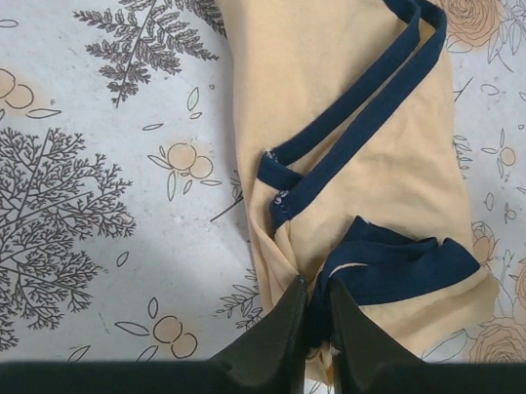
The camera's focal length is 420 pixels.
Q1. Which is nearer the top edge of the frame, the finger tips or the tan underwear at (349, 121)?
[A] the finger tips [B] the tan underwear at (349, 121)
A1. B

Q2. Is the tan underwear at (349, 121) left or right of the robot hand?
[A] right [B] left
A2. A

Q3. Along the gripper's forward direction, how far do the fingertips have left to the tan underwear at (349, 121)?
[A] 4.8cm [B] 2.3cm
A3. A

